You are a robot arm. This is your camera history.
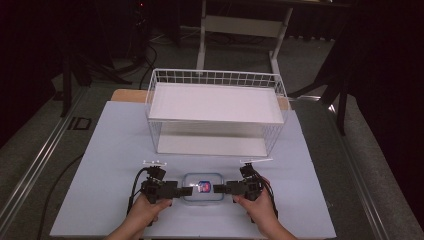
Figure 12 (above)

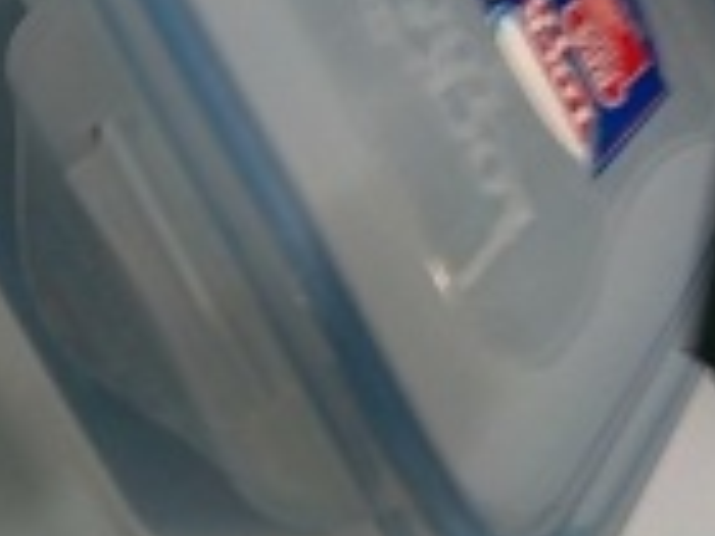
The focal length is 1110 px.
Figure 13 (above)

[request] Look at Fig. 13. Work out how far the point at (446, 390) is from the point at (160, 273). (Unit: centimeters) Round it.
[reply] They're about 3 centimetres apart.
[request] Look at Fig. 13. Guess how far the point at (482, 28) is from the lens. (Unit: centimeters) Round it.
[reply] It's 12 centimetres away.
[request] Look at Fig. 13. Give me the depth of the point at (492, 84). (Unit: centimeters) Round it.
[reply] Close to 12 centimetres.
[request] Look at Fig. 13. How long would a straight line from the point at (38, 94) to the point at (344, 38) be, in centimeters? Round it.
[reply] 3 centimetres or so.
